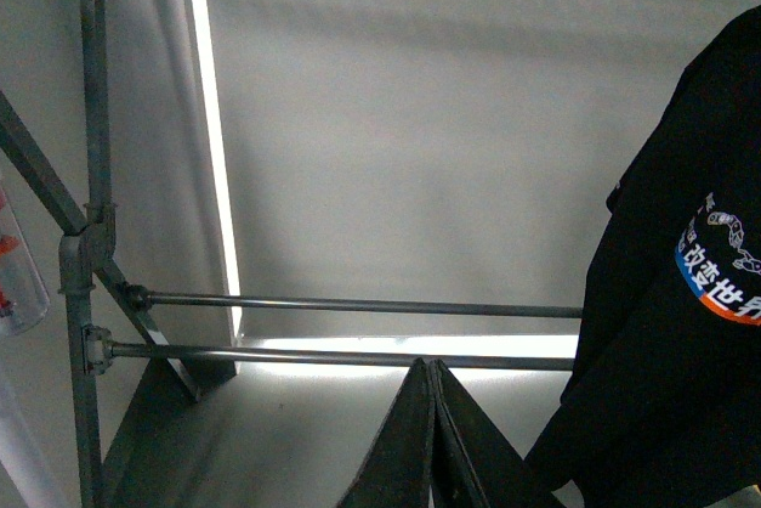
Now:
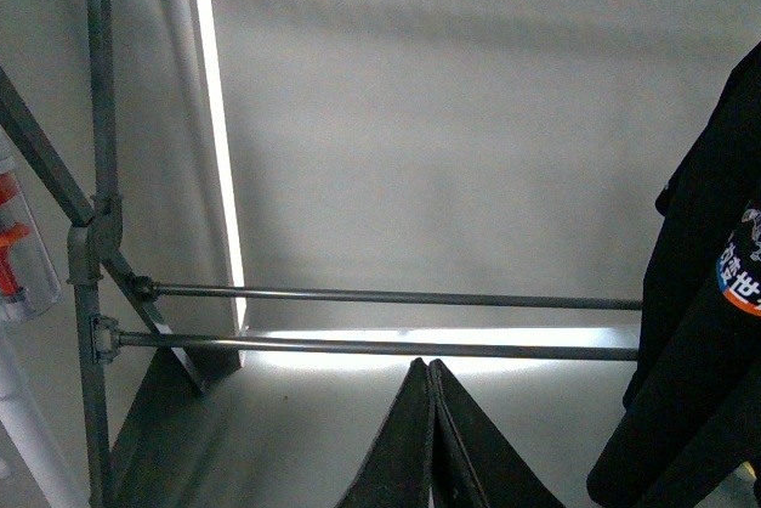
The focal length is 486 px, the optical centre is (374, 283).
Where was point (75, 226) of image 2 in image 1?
[67, 235]
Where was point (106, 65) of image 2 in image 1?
[99, 72]
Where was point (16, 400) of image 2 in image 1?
[3, 417]
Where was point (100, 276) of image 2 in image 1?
[92, 286]
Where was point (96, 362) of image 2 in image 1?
[88, 374]
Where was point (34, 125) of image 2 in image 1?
[24, 134]
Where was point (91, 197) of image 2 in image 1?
[84, 205]
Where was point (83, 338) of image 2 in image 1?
[74, 349]
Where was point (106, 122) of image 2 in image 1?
[99, 129]
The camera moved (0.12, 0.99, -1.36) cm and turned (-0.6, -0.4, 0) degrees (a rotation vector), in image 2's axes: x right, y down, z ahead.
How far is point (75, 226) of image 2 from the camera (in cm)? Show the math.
Match in image 1: (67, 235)
Lens distortion: small
With the camera's turn undone = (67, 235) rotated by (0.6, 0.4, 0) degrees = (71, 230)
Parallax in x = 71 - 75 = -4 px, too small to triangulate
Depth ≈ 81.7 cm
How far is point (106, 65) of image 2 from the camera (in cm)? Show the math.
Match in image 1: (99, 72)
Lens distortion: small
With the camera's turn undone = (99, 72) rotated by (0.6, 0.4, 0) degrees = (102, 67)
Parallax in x = 102 - 106 = -4 px, too small to triangulate
Depth ≈ 81.1 cm
